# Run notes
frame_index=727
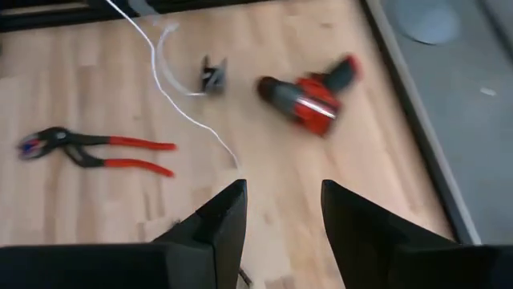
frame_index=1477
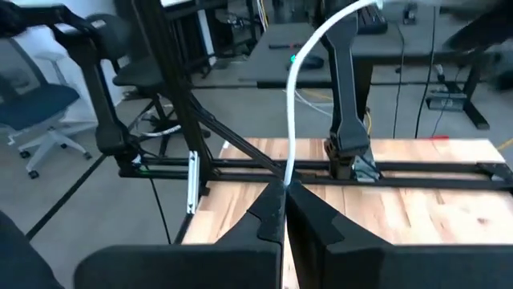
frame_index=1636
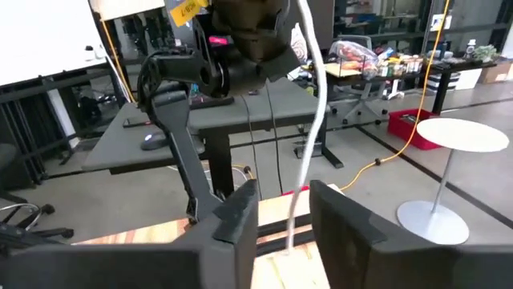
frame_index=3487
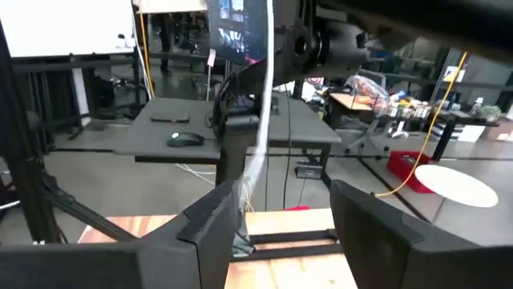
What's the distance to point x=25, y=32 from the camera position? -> 197.8 cm
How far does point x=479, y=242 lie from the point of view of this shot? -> 203.4 cm
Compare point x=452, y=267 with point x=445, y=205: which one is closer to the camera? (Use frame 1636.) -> point x=452, y=267
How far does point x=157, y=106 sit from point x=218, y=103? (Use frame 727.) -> 10.9 cm
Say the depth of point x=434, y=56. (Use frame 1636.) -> 241.1 cm
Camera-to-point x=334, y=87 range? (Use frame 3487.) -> 259.1 cm
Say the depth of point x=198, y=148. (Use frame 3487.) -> 90.2 cm
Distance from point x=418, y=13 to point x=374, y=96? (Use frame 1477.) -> 161.5 cm
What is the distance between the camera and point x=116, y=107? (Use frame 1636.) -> 320.4 cm
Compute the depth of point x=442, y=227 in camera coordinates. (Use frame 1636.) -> 162.8 cm
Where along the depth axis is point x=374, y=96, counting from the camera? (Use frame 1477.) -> 248.9 cm
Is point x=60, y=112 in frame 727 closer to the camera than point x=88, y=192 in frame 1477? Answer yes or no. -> yes
